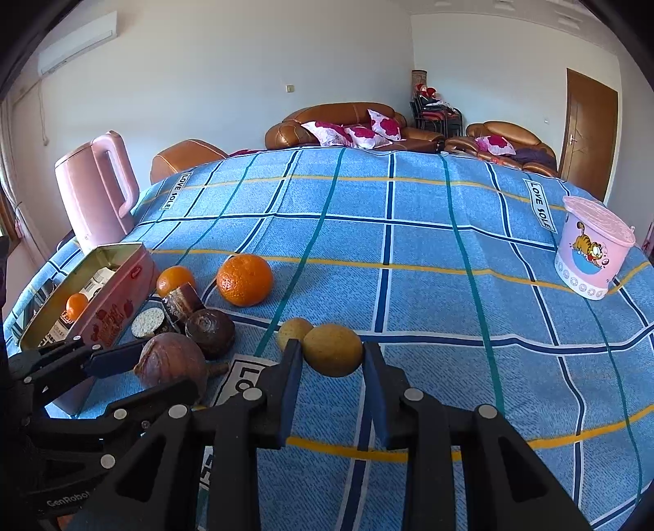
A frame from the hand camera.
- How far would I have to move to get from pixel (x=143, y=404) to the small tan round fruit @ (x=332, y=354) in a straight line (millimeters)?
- 94 millimetres
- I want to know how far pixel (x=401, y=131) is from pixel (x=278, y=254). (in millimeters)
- 3308 millimetres
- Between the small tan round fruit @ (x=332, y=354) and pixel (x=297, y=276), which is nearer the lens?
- The small tan round fruit @ (x=332, y=354)
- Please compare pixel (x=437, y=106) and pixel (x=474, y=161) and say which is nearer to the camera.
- Pixel (x=474, y=161)
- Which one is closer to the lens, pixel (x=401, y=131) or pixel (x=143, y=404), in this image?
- Pixel (x=143, y=404)
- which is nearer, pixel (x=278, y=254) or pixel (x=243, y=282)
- Pixel (x=243, y=282)
